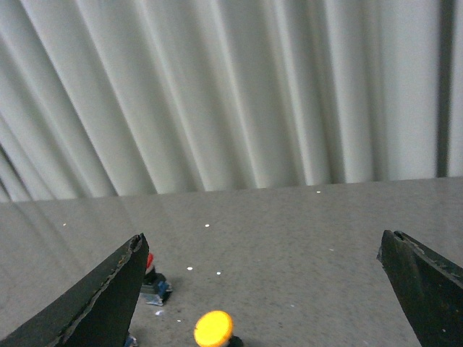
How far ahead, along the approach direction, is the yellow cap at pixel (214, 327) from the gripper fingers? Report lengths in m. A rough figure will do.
Approximately 0.09 meters.
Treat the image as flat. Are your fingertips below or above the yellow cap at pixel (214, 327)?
Above.
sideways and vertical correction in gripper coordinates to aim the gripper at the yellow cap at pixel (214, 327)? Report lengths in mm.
Left by 25 millimeters, down by 196 millimeters.
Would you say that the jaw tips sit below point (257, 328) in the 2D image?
No.
